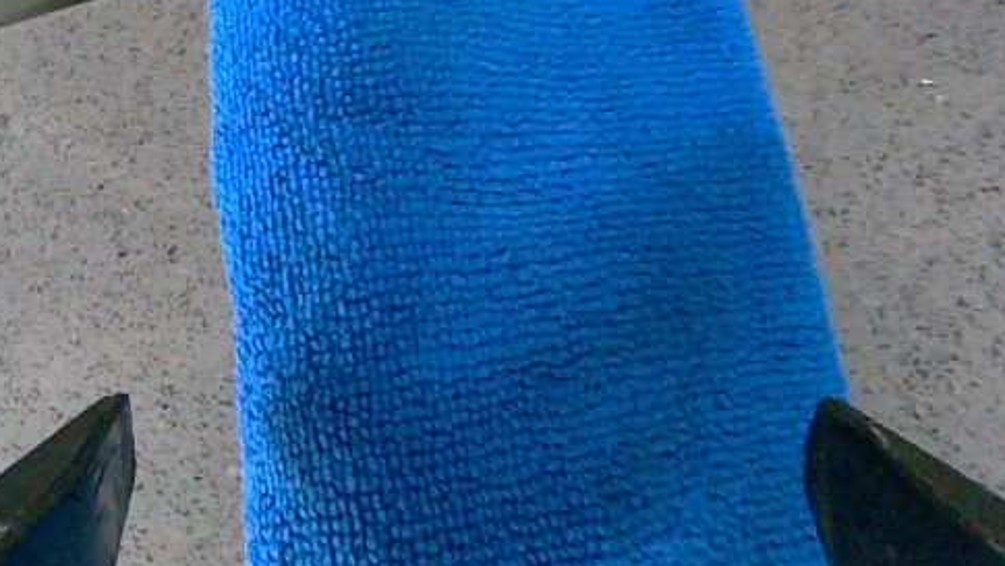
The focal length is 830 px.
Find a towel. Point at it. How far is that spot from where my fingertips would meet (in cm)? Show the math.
Where the fingertips would meet: at (456, 431), depth ≈ 10.2 cm
Towel: at (510, 289), depth ≈ 12.0 cm
Ahead = object depth - fingertip depth = 12.0 - 10.2 = 1.8 cm
Right of the fingertips ≈ 0.9 cm
Down from the fingertips ≈ -1.7 cm
Straight-line distance = √(ahead² + right² + down²) = √(1.8² + 0.9² + (-1.7)²) = 2.6 cm
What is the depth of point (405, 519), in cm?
10.6
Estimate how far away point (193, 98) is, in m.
0.314
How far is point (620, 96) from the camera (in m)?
0.139
